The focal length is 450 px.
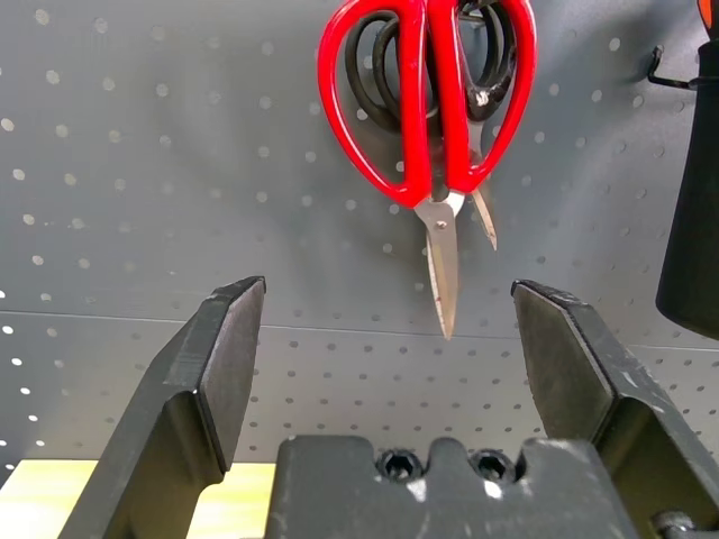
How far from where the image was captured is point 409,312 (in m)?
0.281

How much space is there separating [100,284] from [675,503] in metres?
0.269

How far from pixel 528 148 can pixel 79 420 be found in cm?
32.7

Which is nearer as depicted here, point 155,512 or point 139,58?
point 155,512

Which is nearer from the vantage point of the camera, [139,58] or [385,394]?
[139,58]

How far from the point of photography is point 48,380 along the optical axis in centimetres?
27.7

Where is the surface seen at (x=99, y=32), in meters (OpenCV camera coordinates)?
(-0.115, -0.106, 0.197)

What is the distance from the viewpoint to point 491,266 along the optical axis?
27.2cm

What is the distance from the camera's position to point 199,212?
23.9cm

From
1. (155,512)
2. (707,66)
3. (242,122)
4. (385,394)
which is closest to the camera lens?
(155,512)

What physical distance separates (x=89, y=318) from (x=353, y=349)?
0.159 meters

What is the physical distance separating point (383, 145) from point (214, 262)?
4.50 inches

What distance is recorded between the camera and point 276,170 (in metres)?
0.232

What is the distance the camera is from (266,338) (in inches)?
10.97

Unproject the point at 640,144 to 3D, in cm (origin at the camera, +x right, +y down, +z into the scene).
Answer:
(15.8, -7.0, 24.6)

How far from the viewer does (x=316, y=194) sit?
0.240 m

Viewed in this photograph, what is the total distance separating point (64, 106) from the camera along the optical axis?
0.686ft

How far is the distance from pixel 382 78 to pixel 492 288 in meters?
0.149

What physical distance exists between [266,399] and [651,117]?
28.5 centimetres

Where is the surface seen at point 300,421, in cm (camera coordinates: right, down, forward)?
(-4.0, 10.6, 31.2)

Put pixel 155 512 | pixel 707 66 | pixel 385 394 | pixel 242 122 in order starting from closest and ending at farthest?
pixel 155 512, pixel 707 66, pixel 242 122, pixel 385 394

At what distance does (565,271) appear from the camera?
27.9 centimetres

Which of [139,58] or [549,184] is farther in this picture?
[549,184]
